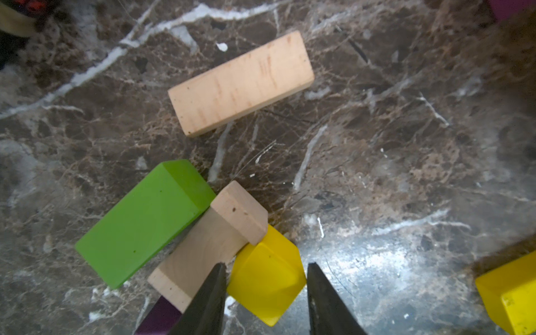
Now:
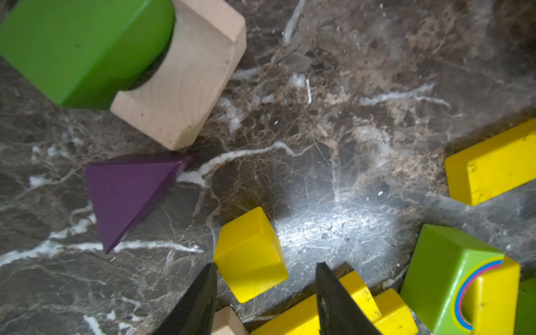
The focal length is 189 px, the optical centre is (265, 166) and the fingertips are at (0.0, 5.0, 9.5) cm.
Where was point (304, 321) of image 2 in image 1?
out of view
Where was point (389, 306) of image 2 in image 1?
out of view
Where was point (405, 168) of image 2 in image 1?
[430, 290]
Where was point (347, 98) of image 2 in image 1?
[358, 230]
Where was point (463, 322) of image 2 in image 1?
out of view
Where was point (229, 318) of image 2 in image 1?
out of view
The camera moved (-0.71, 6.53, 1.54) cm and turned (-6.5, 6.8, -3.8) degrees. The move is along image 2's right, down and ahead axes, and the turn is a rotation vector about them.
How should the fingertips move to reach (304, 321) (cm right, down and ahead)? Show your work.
In image 1: out of view, so can't triangulate
Estimated depth ~ 12.5 cm
Right of the camera ~ 2.6 cm
Down from the camera ~ 9.7 cm
Offset = (right, down, depth) - fingertips = (2.6, 9.7, 12.5) - (0.0, 5.0, 9.5) = (2.6, 4.7, 3.0) cm
Between the fingers? no
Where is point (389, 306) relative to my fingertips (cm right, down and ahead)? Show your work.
In image 1: out of view, so can't triangulate
Estimated depth ~ 13.2 cm
Right of the camera ~ 8.7 cm
Down from the camera ~ 9.3 cm
Offset = (right, down, depth) - fingertips = (8.7, 9.3, 13.2) - (0.0, 5.0, 9.5) = (8.7, 4.3, 3.7) cm
Between the fingers? no
